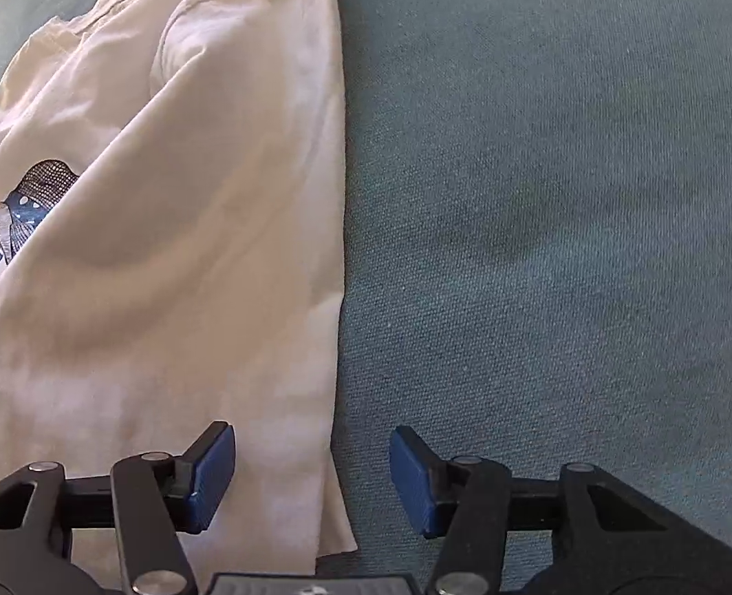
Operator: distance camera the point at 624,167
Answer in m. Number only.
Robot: 0.156
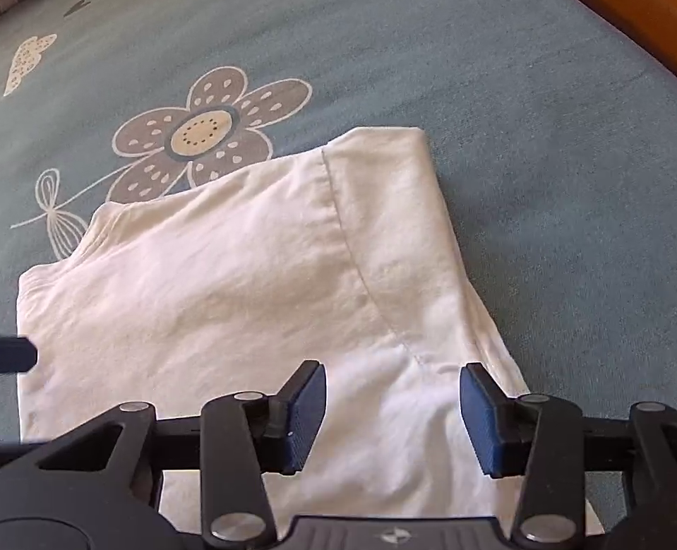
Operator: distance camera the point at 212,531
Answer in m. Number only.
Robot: 0.059
